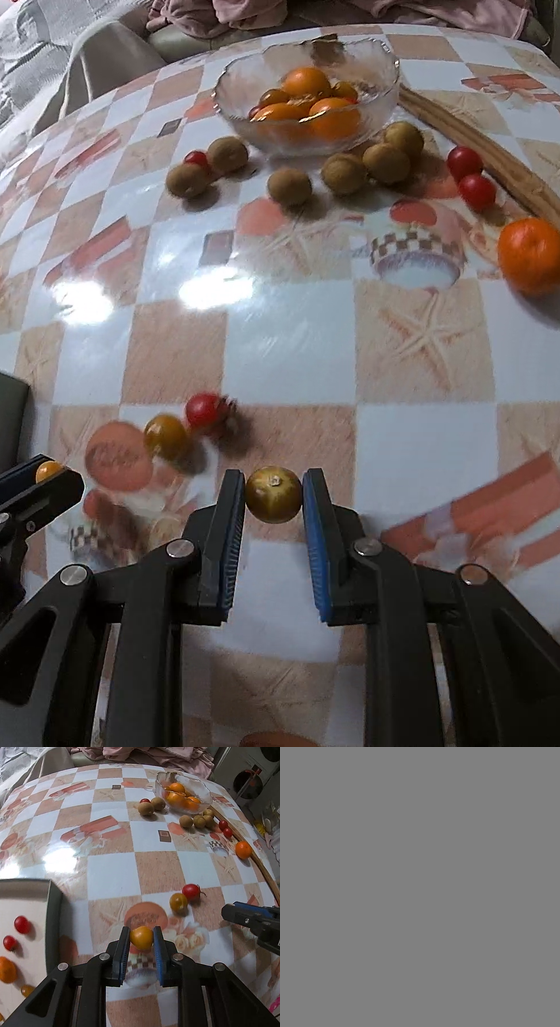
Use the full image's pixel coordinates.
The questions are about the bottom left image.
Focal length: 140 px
is the yellow tomato at 178,902 thinner than 5.5 cm across -> Yes.
